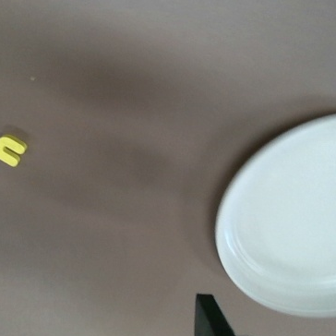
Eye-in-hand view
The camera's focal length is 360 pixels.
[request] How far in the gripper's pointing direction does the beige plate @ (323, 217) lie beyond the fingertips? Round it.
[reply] 6 inches.
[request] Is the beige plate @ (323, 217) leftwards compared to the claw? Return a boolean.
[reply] False
